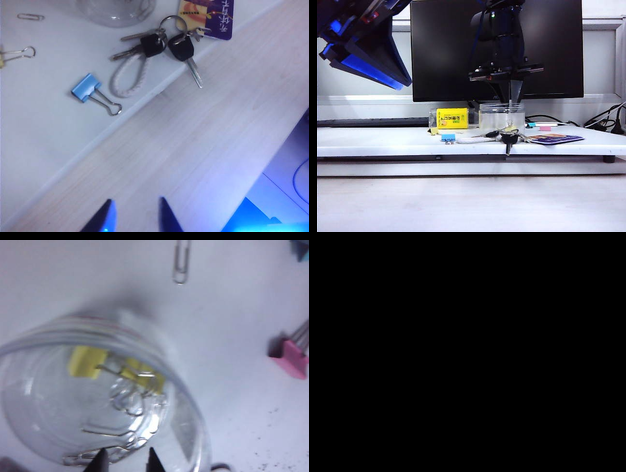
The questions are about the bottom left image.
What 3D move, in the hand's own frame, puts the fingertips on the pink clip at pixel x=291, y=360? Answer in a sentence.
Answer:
The displacement from the fingertips to the pink clip at pixel x=291, y=360 in the end-effector frame is 0.095m to the right, 0.003m up and 0.066m forward.
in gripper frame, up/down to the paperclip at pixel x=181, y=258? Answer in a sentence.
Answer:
In the wrist camera image, the vertical offset of the paperclip at pixel x=181, y=258 from the gripper's pointing line is 0.060m up.
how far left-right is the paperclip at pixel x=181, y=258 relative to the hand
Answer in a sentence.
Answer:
The lateral shift required before the jaws line up with the paperclip at pixel x=181, y=258 is 0.023m to the right.
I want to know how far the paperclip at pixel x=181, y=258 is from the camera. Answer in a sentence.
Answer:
The paperclip at pixel x=181, y=258 lies at roughly 0.133m from the camera.
